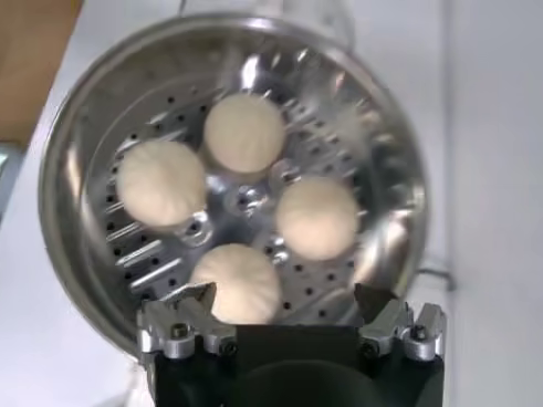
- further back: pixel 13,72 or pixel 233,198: pixel 13,72
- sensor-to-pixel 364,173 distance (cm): 35
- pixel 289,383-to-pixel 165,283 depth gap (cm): 19
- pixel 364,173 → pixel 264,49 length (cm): 15
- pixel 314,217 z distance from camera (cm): 30
